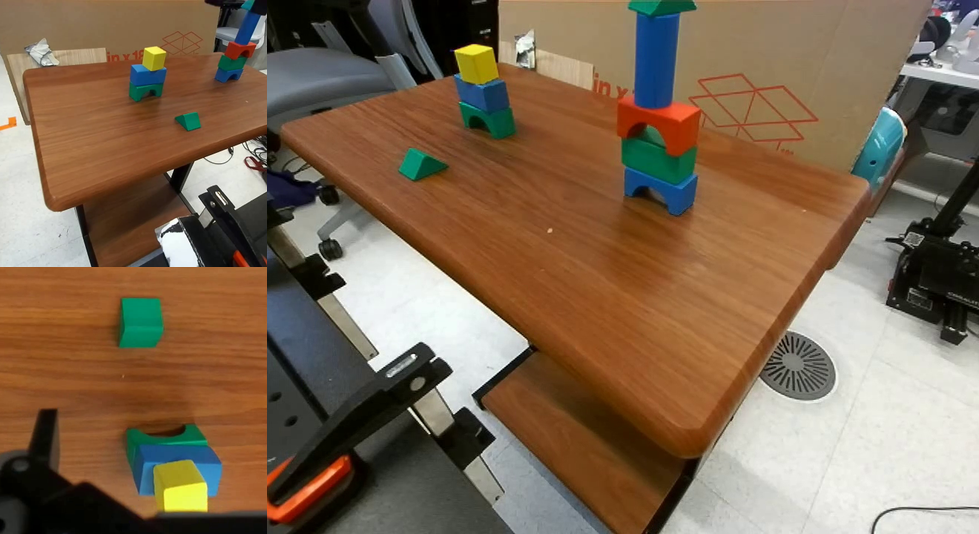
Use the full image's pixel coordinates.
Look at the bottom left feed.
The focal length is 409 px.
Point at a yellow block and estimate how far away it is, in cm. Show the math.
Position in the image: (181, 487)
Edges: (154, 485), (207, 485)
Size in the image = 207 - 154 = 53 px
Physical size: about 3.7 cm
Depth = focal length * physical size / size in the image = 409 * 3.7 / 53 = 28.6 cm
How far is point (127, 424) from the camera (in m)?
0.357
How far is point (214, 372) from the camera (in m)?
0.348
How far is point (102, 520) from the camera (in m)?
0.086
